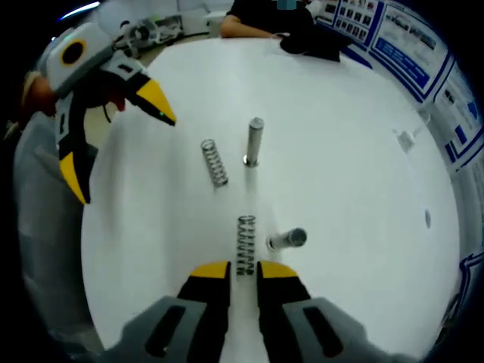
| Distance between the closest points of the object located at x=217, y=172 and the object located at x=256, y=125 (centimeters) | 2cm |
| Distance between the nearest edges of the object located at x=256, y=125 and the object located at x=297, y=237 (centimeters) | 7cm |
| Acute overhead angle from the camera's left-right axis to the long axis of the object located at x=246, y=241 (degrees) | 89° |
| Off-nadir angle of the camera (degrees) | 25° |
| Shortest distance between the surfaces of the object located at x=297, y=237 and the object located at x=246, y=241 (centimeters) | 1cm |
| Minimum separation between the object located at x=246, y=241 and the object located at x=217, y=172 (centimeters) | 3cm |
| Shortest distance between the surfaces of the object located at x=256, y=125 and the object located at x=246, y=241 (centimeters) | 5cm |
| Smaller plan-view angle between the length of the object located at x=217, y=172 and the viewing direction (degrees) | 24° |
